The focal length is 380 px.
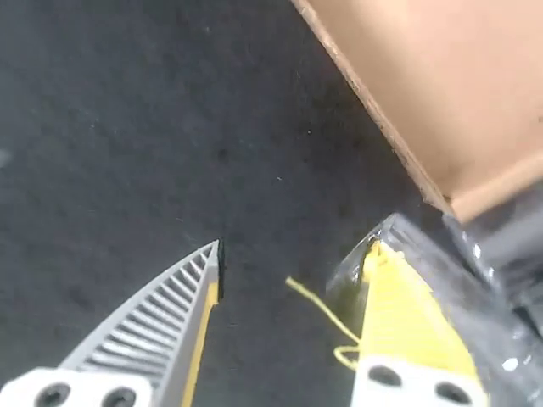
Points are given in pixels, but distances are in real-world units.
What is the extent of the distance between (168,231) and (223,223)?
31 mm

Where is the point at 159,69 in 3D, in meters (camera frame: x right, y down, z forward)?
(-0.054, -0.068, 0.203)

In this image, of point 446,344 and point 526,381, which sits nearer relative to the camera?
point 446,344

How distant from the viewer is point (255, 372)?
0.192 m

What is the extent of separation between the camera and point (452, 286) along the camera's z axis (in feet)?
0.523

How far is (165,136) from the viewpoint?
0.663 feet

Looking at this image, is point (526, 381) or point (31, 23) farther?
point (31, 23)

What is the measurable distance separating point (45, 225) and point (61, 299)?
0.143 feet

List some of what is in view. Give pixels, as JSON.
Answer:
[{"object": "clear bottle", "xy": [486, 277]}]

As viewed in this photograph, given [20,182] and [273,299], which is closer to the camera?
[273,299]

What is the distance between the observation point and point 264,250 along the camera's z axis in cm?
18.8

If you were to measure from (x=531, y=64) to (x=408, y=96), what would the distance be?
0.047 metres

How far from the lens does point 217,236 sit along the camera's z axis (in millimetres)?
194

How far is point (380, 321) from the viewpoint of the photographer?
93 millimetres

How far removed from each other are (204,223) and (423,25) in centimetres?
13.4

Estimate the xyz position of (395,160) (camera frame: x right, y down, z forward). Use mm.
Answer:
(59, -17, 169)

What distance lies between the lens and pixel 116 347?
3.31 inches

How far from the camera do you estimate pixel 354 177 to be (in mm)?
175
